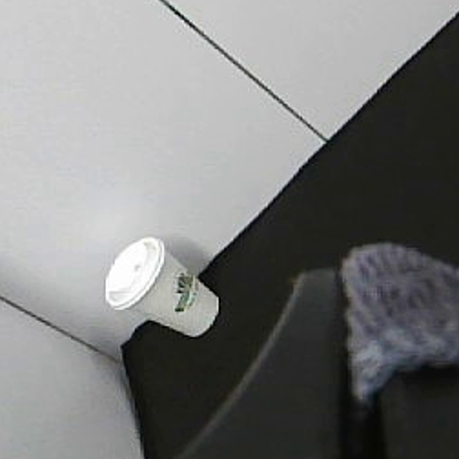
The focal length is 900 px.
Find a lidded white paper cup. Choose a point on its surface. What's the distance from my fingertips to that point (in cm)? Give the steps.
Where the fingertips would meet: at (344, 333), depth ~ 12.1 cm
Lidded white paper cup: at (152, 286), depth ~ 104.5 cm
Ahead = object depth - fingertip depth = 104.5 - 12.1 = 92.4 cm
Right of the fingertips ~ -22.3 cm
Down from the fingertips ~ 18.9 cm
Straight-line distance = sqrt(ahead**2 + right**2 + down**2) = sqrt(92.4**2 + (-22.3)**2 + 18.9**2) = 96.9 cm
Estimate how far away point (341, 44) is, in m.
1.123
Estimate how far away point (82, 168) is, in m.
1.068
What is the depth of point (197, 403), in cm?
102.7
